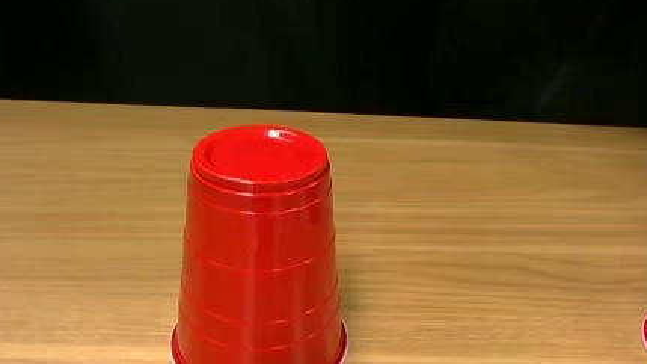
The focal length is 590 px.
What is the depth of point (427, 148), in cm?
55.8
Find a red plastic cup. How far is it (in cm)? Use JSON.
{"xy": [258, 334], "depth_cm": 27.4}
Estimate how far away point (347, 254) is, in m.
0.40
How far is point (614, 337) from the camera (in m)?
0.34
